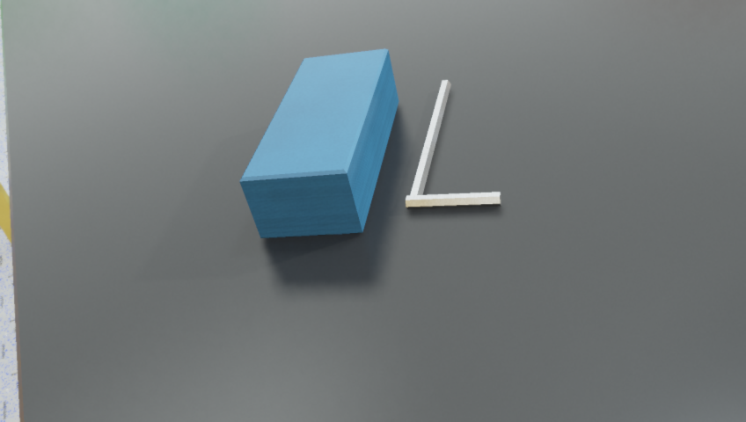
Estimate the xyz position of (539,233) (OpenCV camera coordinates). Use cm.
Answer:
(4.8, 0.6, 21.2)

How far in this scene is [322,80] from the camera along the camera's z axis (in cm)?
26.7

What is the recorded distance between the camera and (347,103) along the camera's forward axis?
0.248m

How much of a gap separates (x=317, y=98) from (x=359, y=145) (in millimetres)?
35

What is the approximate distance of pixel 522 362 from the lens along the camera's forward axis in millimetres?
176

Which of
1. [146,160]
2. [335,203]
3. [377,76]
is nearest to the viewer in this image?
[335,203]

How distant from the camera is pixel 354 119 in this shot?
0.238m

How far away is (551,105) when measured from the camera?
268 millimetres

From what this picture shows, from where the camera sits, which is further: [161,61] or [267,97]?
[161,61]

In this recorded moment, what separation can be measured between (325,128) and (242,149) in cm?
6.1

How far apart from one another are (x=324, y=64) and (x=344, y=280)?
9.9cm

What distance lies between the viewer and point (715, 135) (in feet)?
0.764

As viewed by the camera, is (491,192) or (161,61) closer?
(491,192)

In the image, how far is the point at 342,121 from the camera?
0.783 ft

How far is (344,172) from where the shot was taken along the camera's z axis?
21.5 cm

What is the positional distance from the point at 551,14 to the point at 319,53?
10.7cm

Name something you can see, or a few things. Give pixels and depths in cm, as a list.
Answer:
- block (324, 148): 22.8 cm

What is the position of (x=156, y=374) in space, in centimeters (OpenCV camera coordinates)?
(-5.8, 4.4, 19.8)
